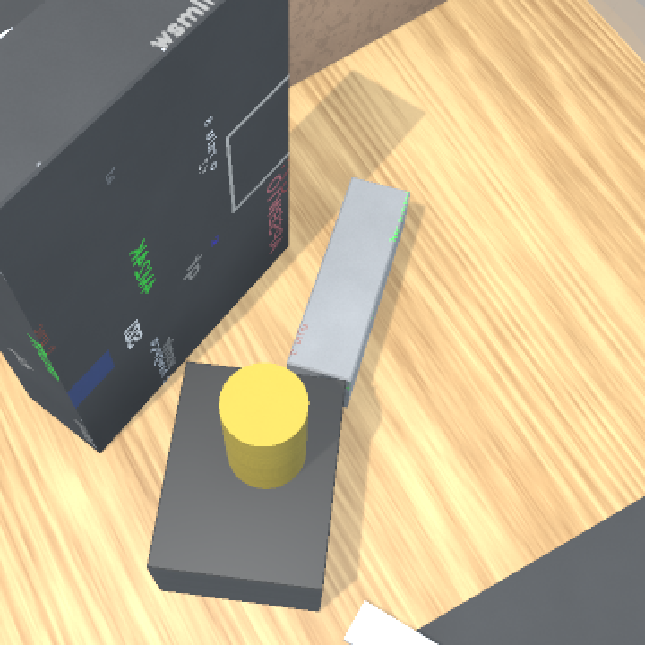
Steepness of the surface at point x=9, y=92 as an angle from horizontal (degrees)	0
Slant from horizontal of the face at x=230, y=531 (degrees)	0
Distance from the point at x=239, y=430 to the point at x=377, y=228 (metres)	0.138
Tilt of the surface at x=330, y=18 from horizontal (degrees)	90
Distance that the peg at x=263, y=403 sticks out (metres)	0.046
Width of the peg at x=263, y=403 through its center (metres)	0.029
